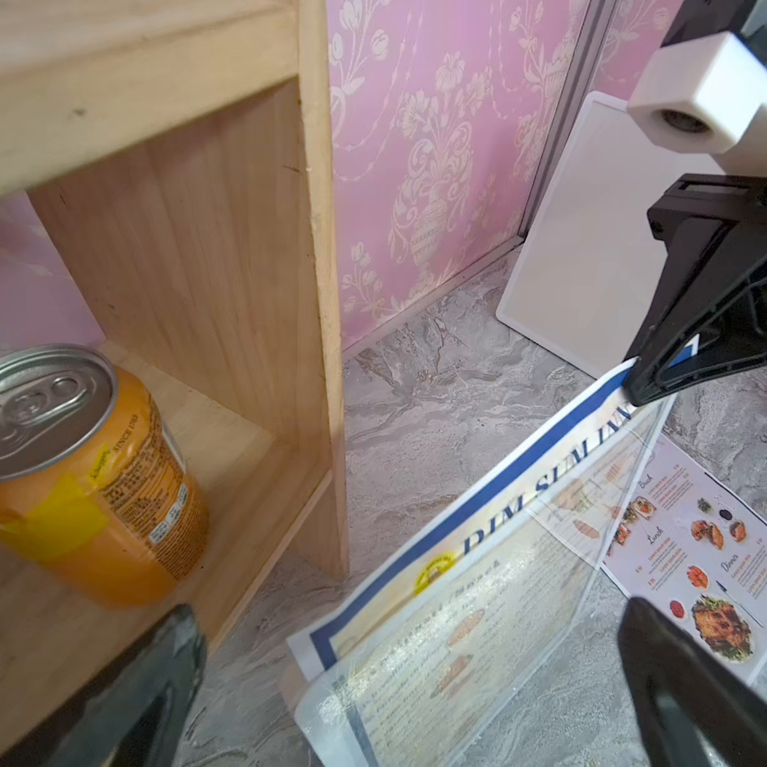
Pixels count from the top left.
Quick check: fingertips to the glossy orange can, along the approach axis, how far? Approximately 4.8 centimeters.
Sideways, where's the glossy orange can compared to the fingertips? Just about 11.2 centimeters left.
